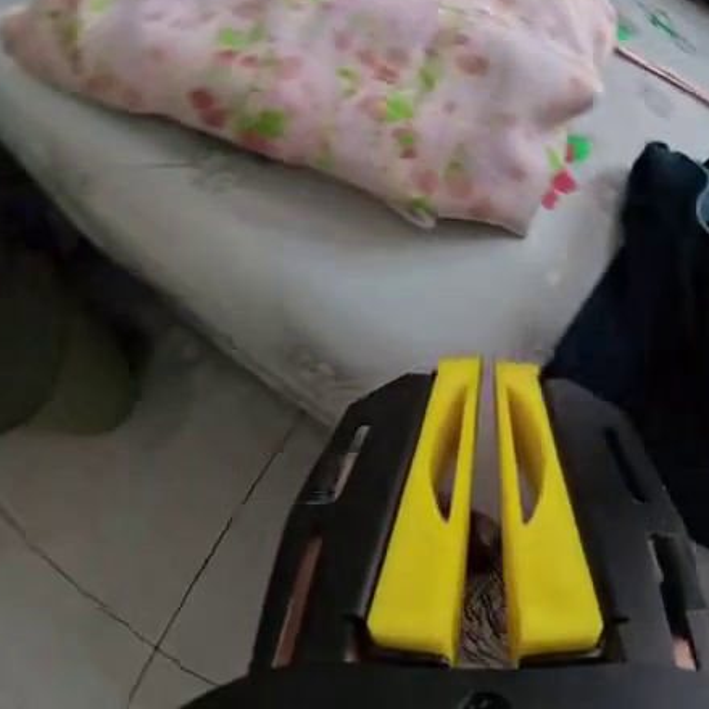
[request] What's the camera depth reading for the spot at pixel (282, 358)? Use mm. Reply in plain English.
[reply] Looks like 309 millimetres.
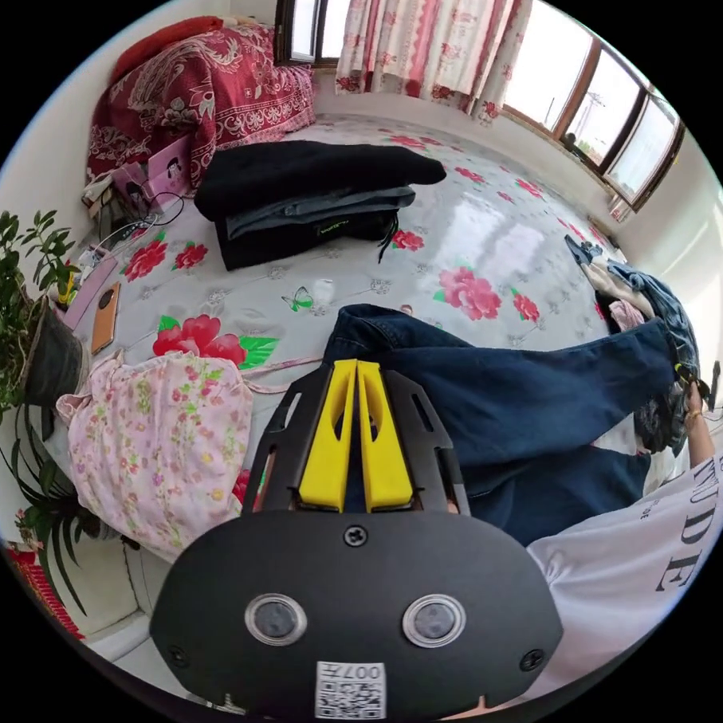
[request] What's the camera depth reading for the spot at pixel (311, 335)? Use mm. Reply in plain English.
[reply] Looks like 426 millimetres.
